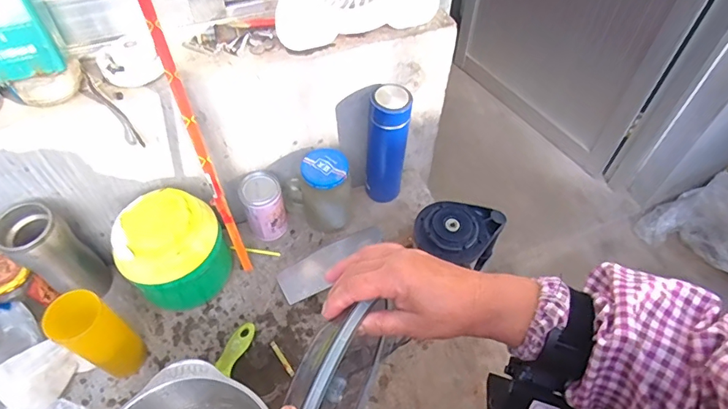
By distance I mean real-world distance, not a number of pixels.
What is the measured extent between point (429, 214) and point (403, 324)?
0.332 meters

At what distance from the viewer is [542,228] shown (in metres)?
1.639

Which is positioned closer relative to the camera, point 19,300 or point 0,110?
point 0,110

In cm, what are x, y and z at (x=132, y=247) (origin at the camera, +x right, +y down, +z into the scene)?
(-31.4, 5.8, 63.2)

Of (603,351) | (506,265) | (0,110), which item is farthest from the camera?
(506,265)

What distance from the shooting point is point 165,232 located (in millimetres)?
638

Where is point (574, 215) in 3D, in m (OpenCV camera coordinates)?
(0.766, 0.039, 1.699)

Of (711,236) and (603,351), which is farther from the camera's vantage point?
(711,236)

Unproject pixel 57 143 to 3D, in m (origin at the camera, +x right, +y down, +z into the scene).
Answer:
(-0.398, -0.079, 0.606)

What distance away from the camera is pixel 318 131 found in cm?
76.2

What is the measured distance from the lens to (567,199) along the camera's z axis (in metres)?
1.732

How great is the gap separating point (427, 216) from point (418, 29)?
279mm

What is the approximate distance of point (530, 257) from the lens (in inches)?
60.64

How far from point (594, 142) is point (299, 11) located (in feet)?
4.674

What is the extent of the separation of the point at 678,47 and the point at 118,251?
1518 millimetres

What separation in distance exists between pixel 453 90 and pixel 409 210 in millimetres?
1341

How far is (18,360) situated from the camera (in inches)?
25.67

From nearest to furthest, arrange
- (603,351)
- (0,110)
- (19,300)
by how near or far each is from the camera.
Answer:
(603,351), (0,110), (19,300)

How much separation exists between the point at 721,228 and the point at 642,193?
0.271 meters

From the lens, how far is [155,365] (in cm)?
70.8

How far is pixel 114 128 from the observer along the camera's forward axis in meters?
0.626

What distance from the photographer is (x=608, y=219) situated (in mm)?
1682

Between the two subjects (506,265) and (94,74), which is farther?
(506,265)
